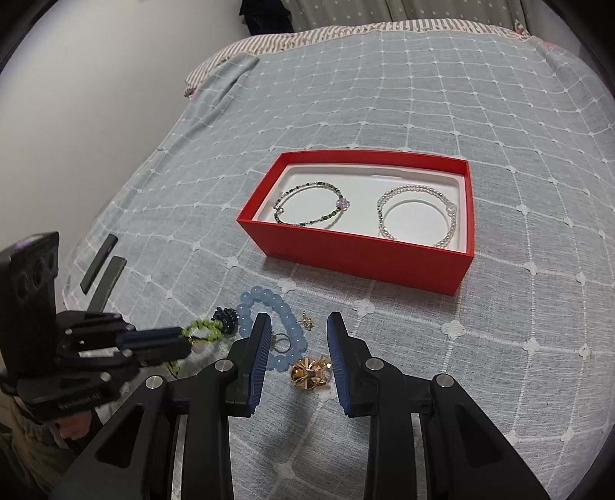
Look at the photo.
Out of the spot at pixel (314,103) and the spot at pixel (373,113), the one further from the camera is the spot at pixel (314,103).
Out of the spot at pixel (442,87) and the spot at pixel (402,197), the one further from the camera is the spot at pixel (442,87).
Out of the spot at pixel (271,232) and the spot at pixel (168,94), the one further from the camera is the spot at pixel (168,94).
